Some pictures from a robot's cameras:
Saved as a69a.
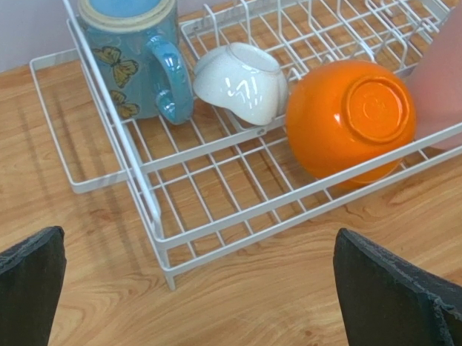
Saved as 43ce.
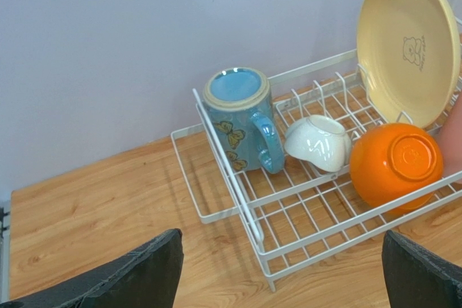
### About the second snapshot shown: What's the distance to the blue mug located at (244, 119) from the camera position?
45.0 centimetres

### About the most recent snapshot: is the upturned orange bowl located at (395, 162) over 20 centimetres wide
No

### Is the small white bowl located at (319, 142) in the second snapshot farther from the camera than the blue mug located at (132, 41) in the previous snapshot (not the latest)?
Yes

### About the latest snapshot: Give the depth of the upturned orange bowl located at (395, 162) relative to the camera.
41.7 centimetres

